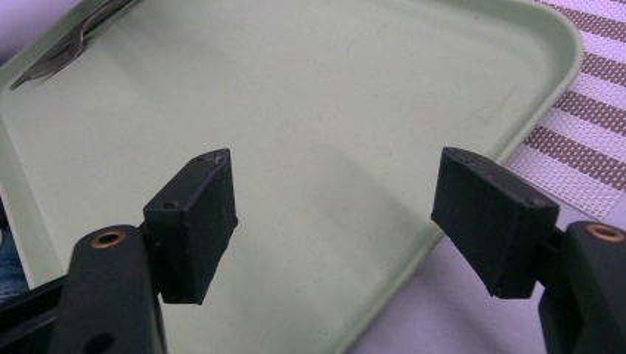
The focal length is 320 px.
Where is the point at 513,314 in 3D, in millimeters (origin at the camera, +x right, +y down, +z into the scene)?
(70, 47, 110)

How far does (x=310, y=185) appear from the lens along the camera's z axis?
153 mm

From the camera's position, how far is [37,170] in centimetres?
22.5

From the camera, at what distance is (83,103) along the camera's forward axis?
24.5 centimetres

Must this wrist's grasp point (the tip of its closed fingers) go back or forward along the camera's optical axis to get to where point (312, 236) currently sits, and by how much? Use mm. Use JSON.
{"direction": "forward", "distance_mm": 29}

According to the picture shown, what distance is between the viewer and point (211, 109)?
198 mm

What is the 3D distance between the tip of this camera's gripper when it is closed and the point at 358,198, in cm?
3.2

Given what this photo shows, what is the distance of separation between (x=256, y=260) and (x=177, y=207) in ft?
0.271

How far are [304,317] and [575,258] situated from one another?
0.303ft

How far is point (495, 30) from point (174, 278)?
18.0cm

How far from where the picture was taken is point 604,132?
129 mm

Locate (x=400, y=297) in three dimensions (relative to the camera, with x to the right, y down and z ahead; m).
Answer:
(0.034, 0.046, 0.123)

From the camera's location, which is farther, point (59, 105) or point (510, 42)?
point (59, 105)

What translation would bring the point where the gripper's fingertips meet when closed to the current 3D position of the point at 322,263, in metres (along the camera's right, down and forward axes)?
(-0.004, 0.028, 0.022)

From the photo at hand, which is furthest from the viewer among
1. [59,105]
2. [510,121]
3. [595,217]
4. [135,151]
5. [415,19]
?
[59,105]

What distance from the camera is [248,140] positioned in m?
0.177

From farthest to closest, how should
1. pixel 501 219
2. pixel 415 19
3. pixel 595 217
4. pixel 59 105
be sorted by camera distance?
pixel 59 105 > pixel 415 19 > pixel 595 217 > pixel 501 219

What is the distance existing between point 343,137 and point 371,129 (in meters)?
0.014

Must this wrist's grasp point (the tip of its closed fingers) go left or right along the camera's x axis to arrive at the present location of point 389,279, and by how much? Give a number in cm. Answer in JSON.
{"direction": "right", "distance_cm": 2.1}

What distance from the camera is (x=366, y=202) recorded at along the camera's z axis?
5.53 inches

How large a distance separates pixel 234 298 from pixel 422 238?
84mm

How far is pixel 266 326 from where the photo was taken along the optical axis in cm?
12.9

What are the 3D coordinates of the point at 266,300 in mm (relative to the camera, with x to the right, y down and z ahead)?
(-19, 51, 134)

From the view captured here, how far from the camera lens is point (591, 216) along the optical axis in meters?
0.118

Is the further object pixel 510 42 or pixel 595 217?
pixel 510 42

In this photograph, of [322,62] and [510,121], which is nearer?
[510,121]
